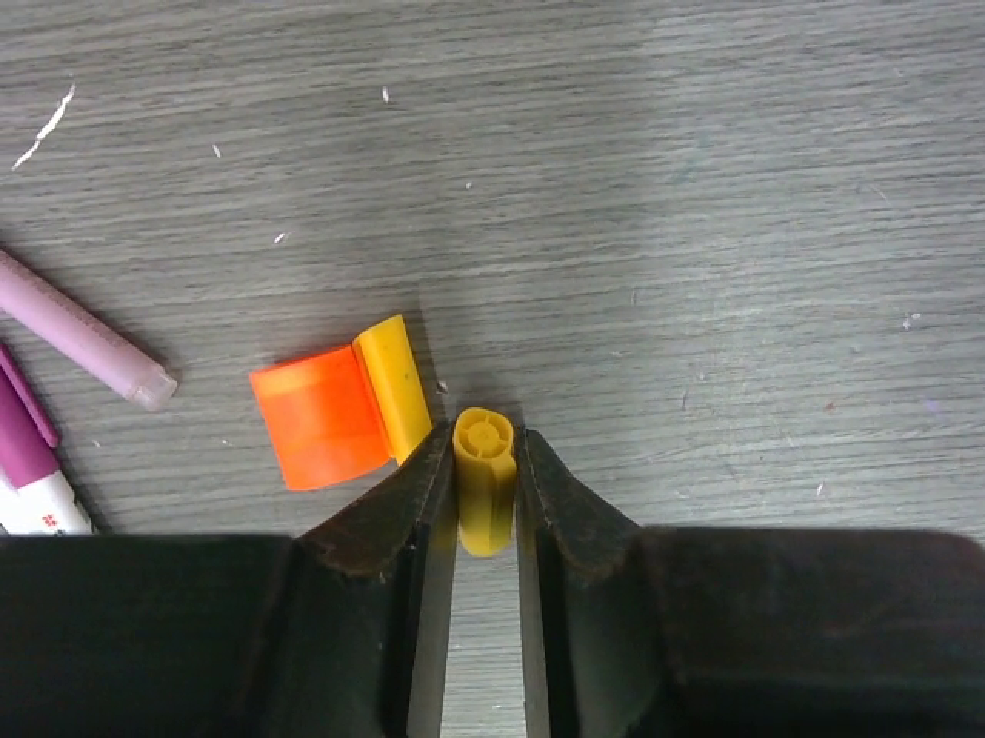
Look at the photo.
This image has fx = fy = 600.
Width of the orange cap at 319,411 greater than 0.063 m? no
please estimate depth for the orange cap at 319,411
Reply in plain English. It's 0.144 m away.
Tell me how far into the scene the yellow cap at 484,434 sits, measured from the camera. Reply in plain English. Roughly 0.132 m from the viewpoint.
